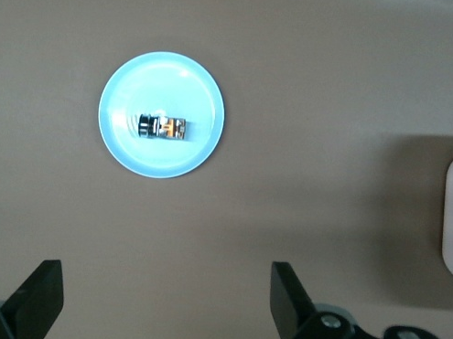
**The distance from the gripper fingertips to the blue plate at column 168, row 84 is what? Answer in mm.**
About 403 millimetres.

